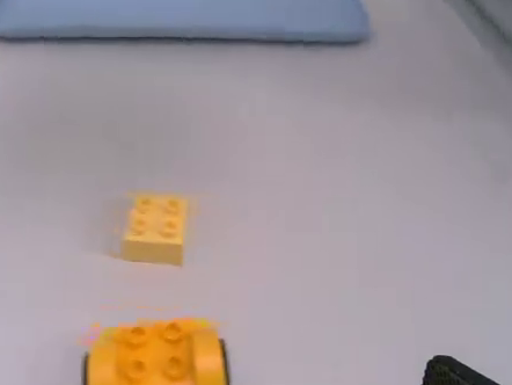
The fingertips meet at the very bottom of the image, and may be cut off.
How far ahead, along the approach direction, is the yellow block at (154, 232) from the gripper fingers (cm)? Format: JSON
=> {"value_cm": 15.1}
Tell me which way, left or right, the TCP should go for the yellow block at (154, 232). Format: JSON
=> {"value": "left"}
